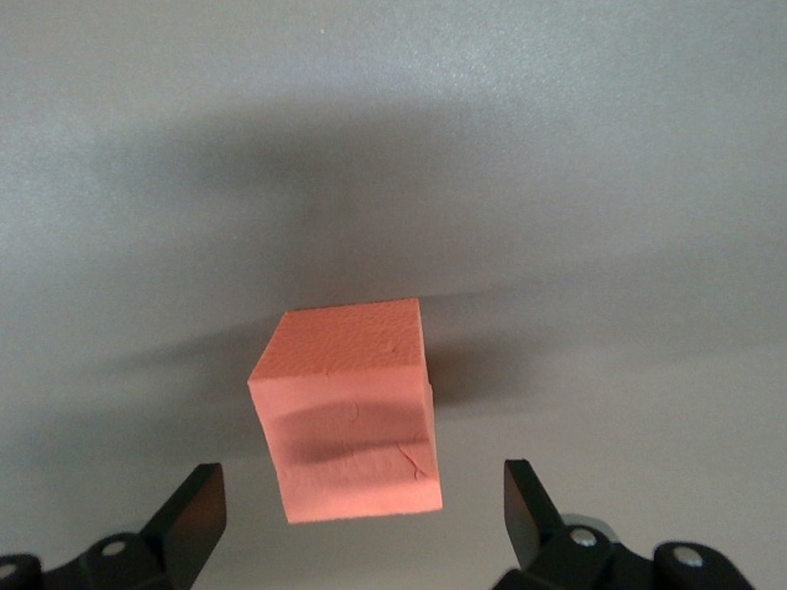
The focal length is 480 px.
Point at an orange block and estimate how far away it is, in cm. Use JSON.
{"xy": [340, 387], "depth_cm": 16.4}
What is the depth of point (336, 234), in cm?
20.1
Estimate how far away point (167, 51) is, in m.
0.176
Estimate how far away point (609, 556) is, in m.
0.098
